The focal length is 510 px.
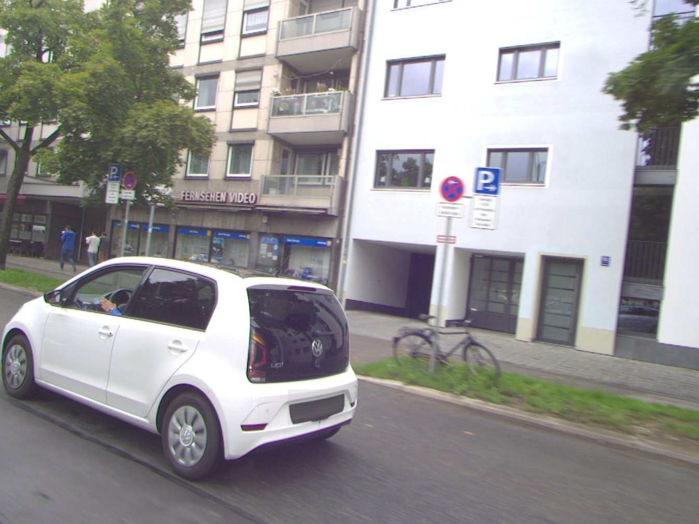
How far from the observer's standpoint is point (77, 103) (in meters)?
11.4

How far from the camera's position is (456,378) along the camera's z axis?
7.76 meters

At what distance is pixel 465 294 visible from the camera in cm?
1635

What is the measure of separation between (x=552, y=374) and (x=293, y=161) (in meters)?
13.8

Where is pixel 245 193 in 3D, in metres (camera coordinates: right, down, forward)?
(-3.93, -2.50, 19.66)

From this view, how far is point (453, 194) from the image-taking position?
8083 millimetres

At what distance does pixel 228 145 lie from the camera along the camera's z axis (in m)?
20.6

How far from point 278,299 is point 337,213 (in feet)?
46.3

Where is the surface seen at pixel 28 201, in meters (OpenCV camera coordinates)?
(-17.24, -3.09, 28.24)

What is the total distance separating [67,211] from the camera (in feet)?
90.5

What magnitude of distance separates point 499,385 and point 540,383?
0.78 meters

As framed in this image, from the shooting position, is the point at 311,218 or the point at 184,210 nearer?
the point at 311,218

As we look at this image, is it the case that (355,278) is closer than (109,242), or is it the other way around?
(355,278)

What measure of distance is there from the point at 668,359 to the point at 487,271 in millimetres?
5712

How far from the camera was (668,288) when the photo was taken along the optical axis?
12568mm

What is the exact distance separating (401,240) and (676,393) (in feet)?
29.5

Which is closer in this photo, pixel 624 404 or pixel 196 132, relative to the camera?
pixel 624 404

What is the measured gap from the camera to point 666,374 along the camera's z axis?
10.4 metres

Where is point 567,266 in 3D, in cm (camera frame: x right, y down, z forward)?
(612, 12, 1405)

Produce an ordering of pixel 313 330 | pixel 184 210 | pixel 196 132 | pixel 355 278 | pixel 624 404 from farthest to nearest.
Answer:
pixel 184 210, pixel 355 278, pixel 196 132, pixel 624 404, pixel 313 330

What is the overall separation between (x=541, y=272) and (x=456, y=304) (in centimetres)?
287

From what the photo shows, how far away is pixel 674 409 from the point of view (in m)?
6.96

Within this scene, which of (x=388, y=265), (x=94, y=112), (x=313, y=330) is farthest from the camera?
(x=388, y=265)
